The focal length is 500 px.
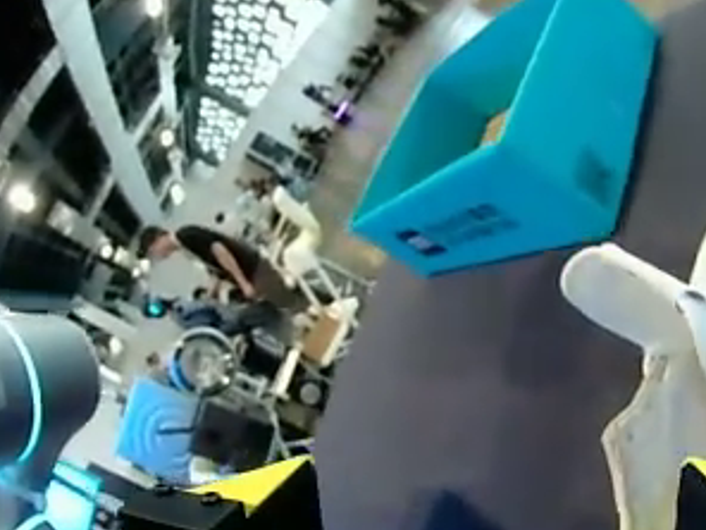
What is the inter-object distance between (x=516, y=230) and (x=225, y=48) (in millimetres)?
7746

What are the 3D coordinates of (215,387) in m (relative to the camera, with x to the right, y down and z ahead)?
(-0.902, 0.748, 3.058)

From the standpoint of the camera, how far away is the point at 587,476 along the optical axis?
306mm

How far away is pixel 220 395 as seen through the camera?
9.743 feet

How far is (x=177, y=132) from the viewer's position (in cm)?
738.6

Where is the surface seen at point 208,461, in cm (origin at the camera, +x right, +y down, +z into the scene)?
(-84.1, 103.0, 252.8)

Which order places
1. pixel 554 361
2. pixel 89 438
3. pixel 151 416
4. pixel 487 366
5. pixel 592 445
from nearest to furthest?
pixel 592 445, pixel 554 361, pixel 487 366, pixel 151 416, pixel 89 438

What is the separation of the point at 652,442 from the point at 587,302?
70mm

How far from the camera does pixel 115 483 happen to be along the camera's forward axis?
12.705ft

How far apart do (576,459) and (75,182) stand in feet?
25.680

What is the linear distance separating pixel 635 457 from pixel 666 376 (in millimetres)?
37

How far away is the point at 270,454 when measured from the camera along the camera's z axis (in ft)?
8.511

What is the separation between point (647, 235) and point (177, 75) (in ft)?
26.661

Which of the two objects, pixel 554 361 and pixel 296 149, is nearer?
pixel 554 361

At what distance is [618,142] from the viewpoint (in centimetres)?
41.3

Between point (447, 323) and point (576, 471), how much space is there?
0.311m

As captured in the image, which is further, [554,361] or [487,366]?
[487,366]

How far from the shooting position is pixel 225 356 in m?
3.242

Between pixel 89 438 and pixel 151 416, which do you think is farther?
pixel 89 438

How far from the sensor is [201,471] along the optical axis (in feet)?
8.311

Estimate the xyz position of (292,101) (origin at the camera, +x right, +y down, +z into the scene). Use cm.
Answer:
(-99.2, -237.3, 716.3)

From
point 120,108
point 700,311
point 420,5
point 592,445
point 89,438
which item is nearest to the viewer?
point 700,311

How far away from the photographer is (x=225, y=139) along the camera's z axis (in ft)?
24.776
